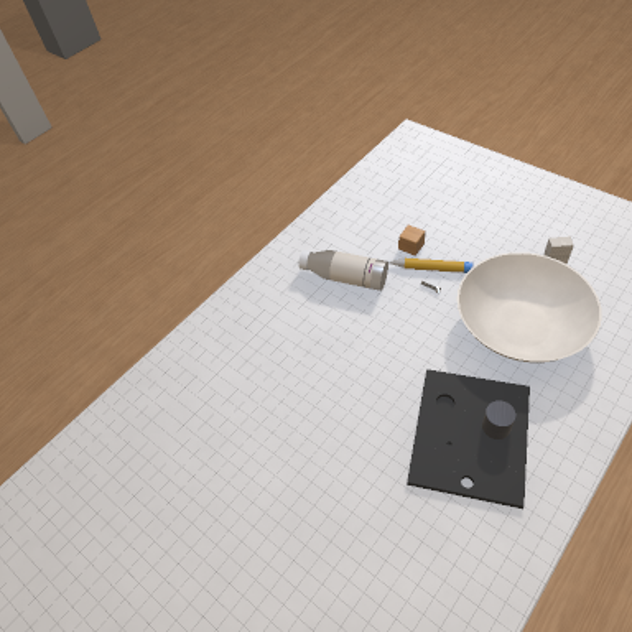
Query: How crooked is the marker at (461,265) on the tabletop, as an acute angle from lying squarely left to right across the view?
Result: 10°
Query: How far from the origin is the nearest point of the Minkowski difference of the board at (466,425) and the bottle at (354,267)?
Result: 14.7 cm
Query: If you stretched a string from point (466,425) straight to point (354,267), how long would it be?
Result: 28.1 cm
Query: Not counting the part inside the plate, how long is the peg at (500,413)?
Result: 3.6 cm
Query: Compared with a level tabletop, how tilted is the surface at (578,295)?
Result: 55°
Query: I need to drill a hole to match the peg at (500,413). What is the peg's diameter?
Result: 3.5 cm
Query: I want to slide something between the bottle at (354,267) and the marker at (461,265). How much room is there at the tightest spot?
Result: 1.9 cm
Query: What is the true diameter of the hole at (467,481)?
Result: 1.5 cm
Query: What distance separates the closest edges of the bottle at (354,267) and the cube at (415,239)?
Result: 5.5 cm
